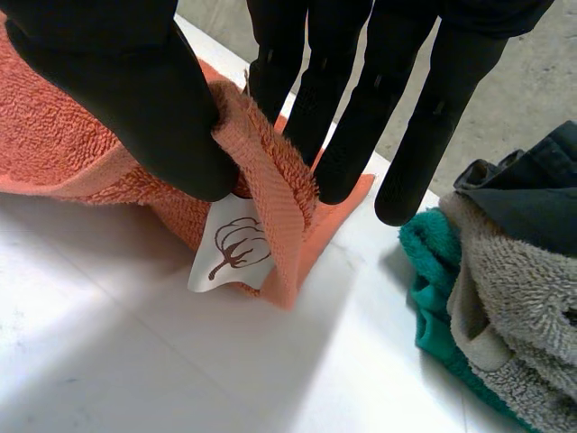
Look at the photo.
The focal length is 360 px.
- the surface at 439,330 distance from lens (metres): 0.222
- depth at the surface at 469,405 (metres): 0.208
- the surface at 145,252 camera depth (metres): 0.168
